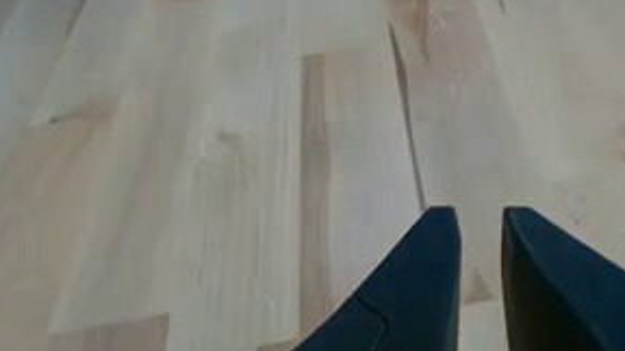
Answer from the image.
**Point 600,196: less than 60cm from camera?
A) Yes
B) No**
A

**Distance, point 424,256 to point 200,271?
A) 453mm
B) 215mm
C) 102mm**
B

